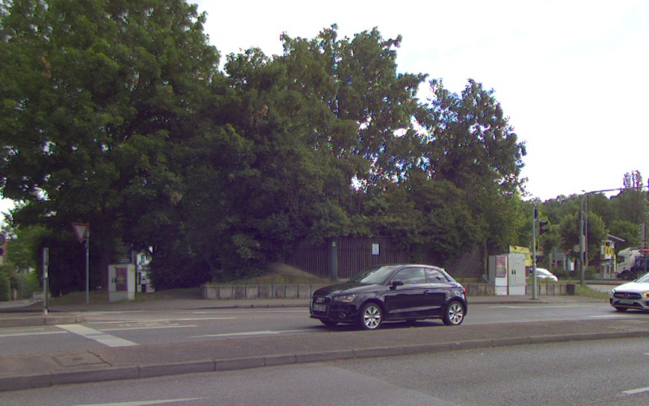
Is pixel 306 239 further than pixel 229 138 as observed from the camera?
Yes

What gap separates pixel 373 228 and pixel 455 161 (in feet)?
25.3

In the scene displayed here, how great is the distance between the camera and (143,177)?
21574mm

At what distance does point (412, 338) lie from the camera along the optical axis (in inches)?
377

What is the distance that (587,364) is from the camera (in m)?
8.31

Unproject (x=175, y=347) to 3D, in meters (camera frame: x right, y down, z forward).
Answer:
(-2.09, 1.93, 8.03)

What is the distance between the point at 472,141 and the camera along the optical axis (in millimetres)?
29421

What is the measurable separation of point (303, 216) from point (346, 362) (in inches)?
667

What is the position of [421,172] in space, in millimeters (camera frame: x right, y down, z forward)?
(4368, -1297, 27173)

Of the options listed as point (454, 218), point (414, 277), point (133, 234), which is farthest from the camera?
point (133, 234)

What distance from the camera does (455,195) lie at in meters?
27.1

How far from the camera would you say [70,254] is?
1294 inches

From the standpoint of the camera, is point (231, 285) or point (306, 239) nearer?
point (231, 285)

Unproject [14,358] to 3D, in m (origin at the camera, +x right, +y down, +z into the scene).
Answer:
(-3.80, 1.82, 6.91)

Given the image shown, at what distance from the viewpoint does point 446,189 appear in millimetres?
26880

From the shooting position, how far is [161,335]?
10.2 m

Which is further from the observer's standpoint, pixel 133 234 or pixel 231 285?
pixel 133 234

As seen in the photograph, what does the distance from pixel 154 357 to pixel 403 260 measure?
1910cm

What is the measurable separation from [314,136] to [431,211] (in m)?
6.16

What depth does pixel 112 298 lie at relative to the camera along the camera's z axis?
856 inches

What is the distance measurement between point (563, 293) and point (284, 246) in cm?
1279

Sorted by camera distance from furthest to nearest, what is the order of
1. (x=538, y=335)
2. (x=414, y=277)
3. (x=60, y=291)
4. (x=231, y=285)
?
1. (x=60, y=291)
2. (x=231, y=285)
3. (x=414, y=277)
4. (x=538, y=335)

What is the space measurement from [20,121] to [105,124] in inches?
131
